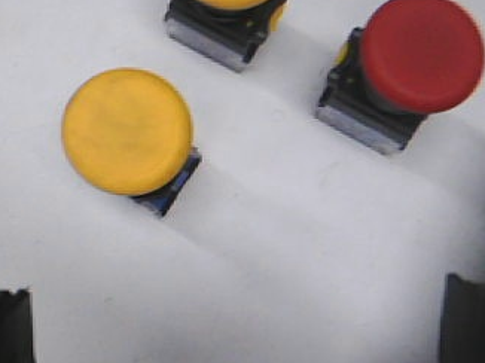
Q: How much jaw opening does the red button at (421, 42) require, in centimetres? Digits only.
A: 3.8
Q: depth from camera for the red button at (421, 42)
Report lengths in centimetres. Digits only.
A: 22.4
